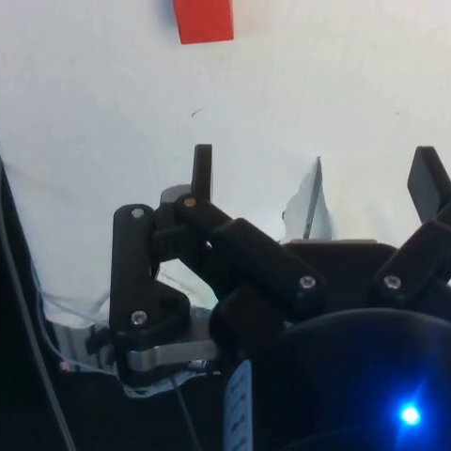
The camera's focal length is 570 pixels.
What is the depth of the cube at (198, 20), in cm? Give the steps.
True span ≈ 5.1 cm
Edges: (175, 22), (233, 18)
Span in the image = √((233 - 175)² + (22 - 18)²) = 58 px
Depth = focal length · true span / span in the image = 570 · 5.1 / 58 = 50.1 cm
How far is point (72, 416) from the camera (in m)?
1.023
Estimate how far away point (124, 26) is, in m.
0.564
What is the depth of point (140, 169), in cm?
69.6
